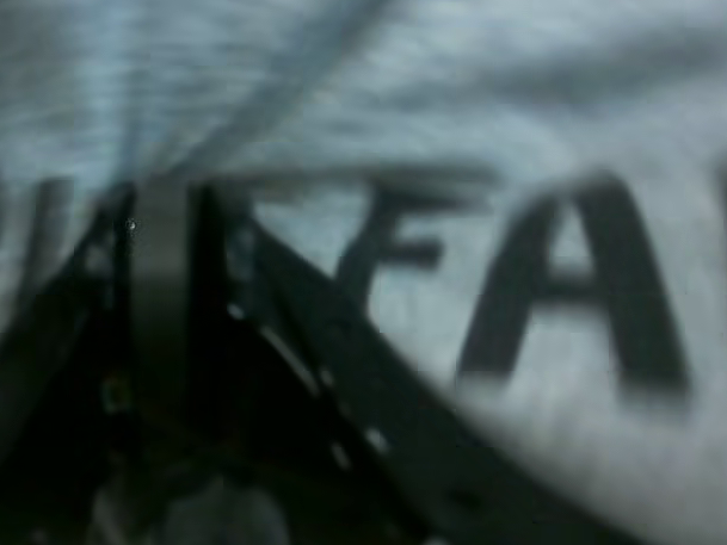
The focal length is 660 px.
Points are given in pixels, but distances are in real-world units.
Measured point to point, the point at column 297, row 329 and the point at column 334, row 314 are 0.6 cm apart.
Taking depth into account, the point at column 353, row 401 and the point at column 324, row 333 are 1.3 cm apart.
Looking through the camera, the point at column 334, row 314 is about 8.4 cm away.
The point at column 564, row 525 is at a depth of 5.8 cm.
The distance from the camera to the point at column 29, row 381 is 6.6 cm.
